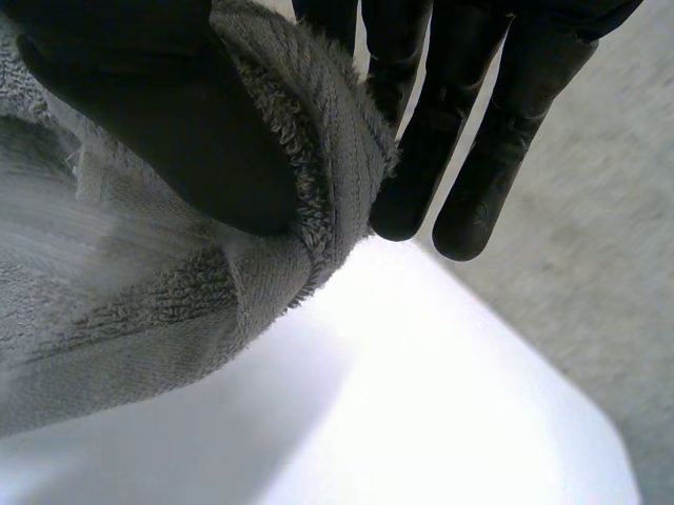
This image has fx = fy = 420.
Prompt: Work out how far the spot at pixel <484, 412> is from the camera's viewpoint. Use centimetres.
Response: 43.8

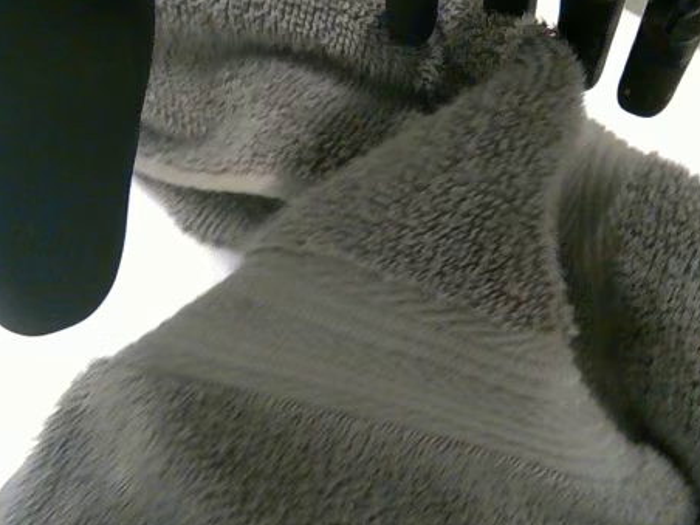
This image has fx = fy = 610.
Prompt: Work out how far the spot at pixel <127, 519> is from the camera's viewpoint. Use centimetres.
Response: 13.8

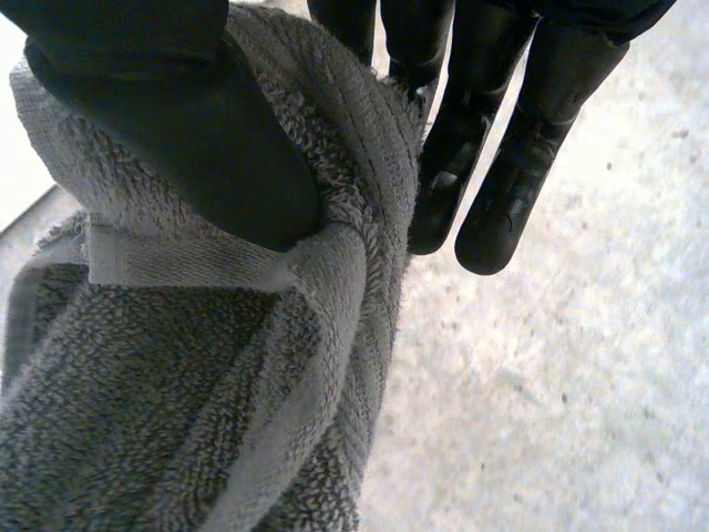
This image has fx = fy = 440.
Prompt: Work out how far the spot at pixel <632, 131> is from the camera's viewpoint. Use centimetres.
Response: 73.4

